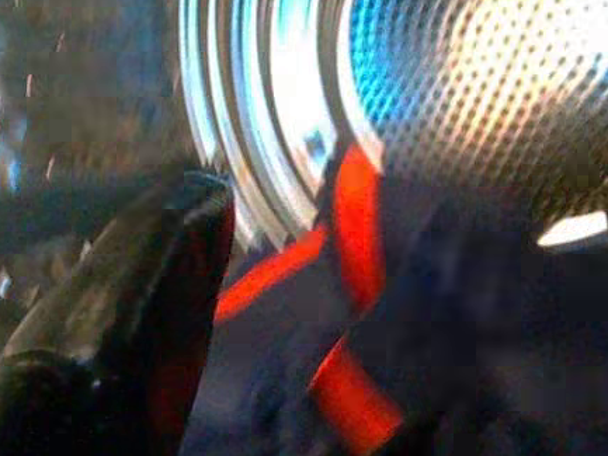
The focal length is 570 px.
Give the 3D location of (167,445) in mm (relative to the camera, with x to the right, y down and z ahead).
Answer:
(-17, 27, 72)

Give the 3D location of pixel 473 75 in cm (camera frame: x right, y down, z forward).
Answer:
(15.4, -13.9, 49.7)

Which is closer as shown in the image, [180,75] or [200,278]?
[200,278]

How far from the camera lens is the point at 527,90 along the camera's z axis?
0.477 meters

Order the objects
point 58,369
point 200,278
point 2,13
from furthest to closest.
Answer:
point 2,13
point 200,278
point 58,369

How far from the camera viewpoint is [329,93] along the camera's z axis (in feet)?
1.805

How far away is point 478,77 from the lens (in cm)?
49.5

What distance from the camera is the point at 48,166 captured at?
43.4 centimetres

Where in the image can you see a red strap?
(350, 278)

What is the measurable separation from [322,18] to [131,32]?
0.177 metres

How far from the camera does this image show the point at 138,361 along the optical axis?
6.2cm

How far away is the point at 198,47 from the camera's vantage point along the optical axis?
52.9 centimetres

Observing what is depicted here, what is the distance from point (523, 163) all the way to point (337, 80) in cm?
19.3

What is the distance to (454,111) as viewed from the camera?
0.511 m

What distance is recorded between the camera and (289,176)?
550 millimetres

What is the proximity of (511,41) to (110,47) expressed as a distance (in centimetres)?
34.4
